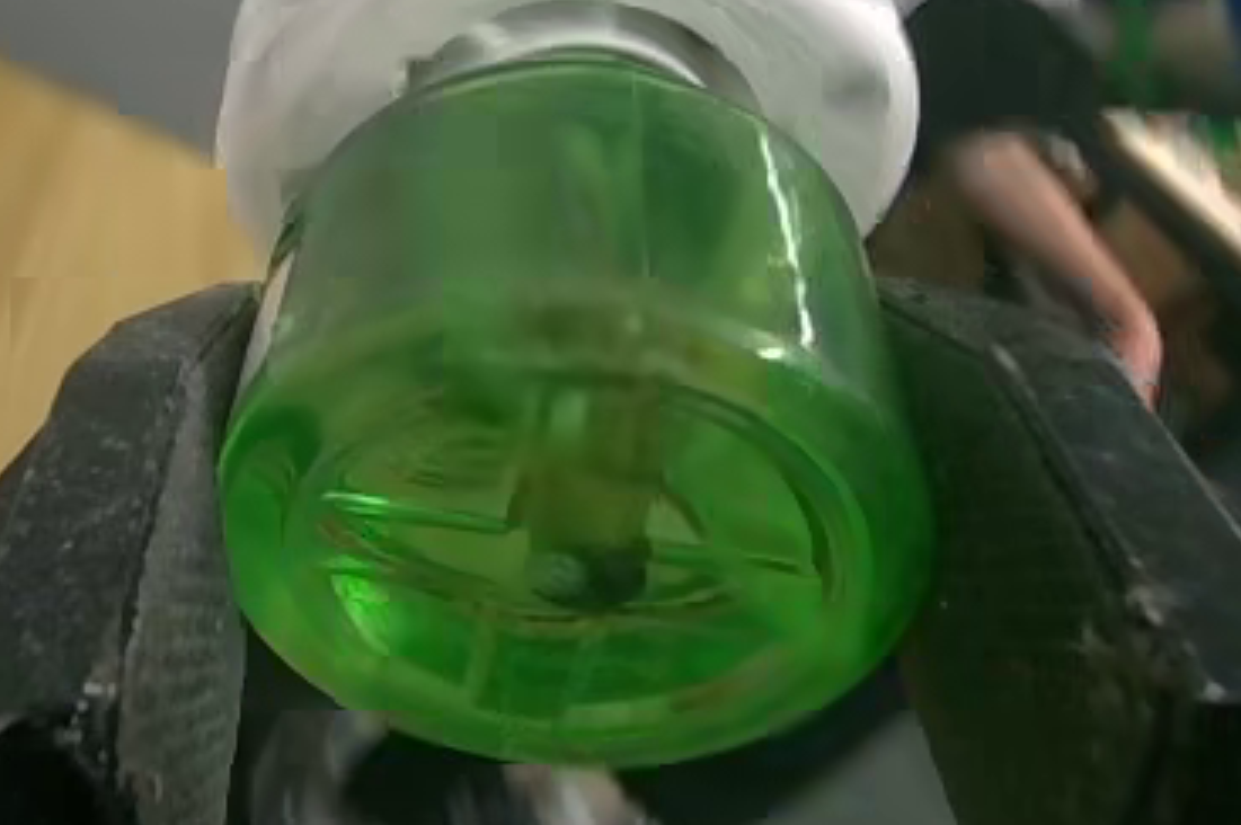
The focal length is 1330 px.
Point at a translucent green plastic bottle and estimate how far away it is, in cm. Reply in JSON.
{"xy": [573, 485], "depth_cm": 7.9}
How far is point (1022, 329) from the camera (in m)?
0.080
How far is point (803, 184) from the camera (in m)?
0.089
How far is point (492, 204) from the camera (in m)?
0.080
